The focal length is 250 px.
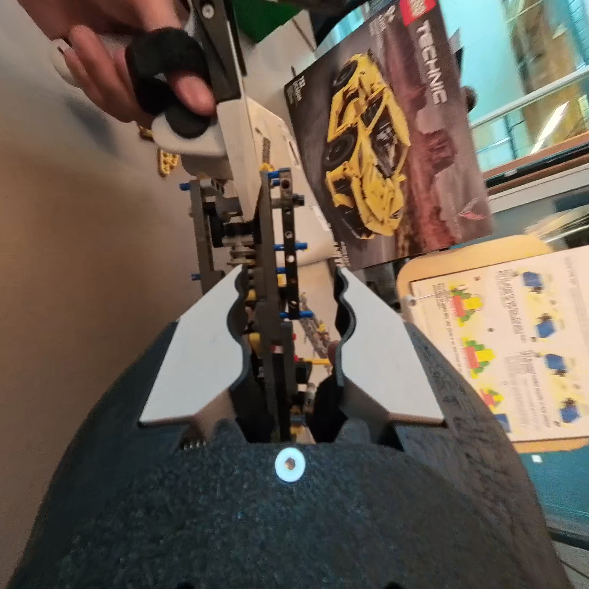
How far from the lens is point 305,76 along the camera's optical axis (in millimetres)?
457

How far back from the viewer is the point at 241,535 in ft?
0.134

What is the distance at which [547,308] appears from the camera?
0.390 m

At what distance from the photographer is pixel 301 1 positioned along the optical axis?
0.564 ft

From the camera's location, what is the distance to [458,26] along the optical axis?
121.88 inches

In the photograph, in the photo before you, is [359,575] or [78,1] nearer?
[359,575]

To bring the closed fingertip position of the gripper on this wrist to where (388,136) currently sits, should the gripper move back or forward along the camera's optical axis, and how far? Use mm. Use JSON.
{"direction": "forward", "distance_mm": 251}

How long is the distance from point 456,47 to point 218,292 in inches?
86.02

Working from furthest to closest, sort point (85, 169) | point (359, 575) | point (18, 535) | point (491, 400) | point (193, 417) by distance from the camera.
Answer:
point (491, 400), point (85, 169), point (18, 535), point (193, 417), point (359, 575)

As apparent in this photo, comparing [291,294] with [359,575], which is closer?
[359,575]

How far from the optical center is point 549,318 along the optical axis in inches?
15.33

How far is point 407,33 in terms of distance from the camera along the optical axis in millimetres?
370

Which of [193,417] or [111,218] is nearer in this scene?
[193,417]

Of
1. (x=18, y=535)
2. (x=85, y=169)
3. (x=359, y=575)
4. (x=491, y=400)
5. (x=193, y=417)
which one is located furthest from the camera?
(x=491, y=400)

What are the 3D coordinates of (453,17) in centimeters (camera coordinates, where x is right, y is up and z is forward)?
(199.9, 348.2, 311.2)

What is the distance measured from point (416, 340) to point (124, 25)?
230 mm

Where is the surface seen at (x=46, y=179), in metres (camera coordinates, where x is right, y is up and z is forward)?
(-0.168, 0.078, 0.167)

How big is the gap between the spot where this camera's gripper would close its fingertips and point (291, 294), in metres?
0.026

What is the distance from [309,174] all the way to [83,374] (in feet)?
1.519

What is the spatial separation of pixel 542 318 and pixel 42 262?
603 millimetres

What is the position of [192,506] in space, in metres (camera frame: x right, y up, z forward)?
(-0.018, -0.038, 0.044)

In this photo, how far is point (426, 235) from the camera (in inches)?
15.76

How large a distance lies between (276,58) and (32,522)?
27.43 inches

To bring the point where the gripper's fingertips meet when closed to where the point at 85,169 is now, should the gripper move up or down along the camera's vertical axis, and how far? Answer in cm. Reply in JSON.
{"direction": "up", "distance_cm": 7.9}

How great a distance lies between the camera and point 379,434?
65 mm

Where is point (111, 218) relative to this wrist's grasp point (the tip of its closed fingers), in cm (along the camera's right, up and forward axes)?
(-14.3, 4.5, 4.3)

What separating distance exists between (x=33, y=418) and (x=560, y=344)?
61.5 cm
